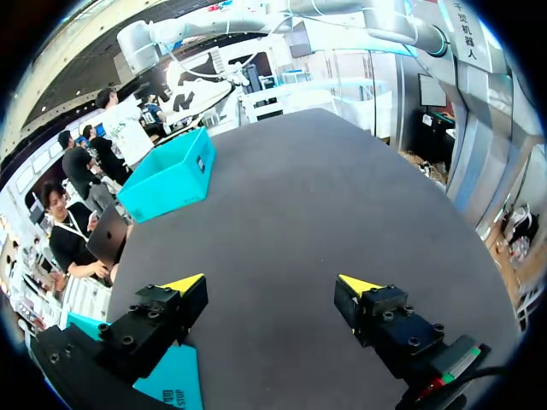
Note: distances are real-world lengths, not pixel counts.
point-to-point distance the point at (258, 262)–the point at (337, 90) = 106.2 inches.
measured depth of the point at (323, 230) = 13.7 inches.
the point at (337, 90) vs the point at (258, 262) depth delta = 69.0 inches.
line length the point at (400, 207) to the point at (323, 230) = 7.6 inches.
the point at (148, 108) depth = 89.8 inches.
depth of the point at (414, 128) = 55.0 inches.
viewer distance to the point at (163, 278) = 13.5 inches.
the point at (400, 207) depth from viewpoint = 13.1 inches.
